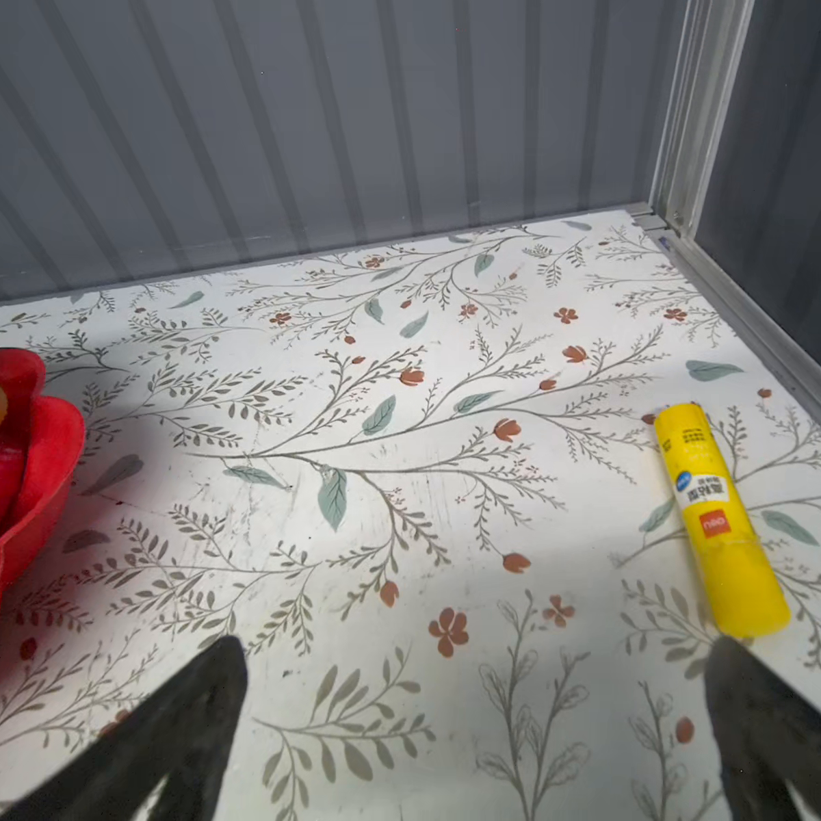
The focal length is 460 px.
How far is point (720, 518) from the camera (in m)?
0.19
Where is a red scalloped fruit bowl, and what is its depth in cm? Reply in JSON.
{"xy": [46, 425], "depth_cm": 22.7}
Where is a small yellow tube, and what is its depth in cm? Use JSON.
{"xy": [744, 594], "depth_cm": 17.1}
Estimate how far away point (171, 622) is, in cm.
19.9
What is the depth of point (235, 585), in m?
0.21
